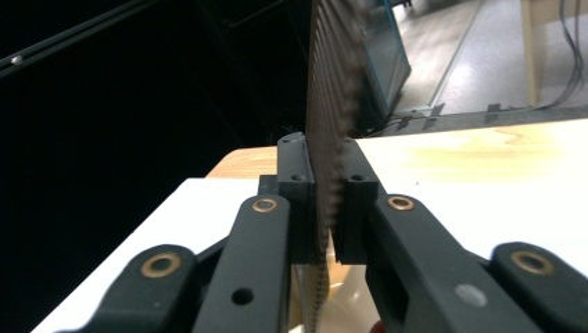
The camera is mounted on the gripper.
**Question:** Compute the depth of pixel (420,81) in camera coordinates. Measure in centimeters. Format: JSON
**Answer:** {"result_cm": 188.8}

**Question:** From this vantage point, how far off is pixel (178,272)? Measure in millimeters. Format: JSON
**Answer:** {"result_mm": 56}

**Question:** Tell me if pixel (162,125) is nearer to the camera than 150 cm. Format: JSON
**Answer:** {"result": true}

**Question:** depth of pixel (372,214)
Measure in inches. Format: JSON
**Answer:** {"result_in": 3.1}

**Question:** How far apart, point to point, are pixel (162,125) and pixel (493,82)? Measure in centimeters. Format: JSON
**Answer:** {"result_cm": 158.8}

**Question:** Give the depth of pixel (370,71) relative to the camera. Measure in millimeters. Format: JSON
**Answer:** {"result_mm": 1422}

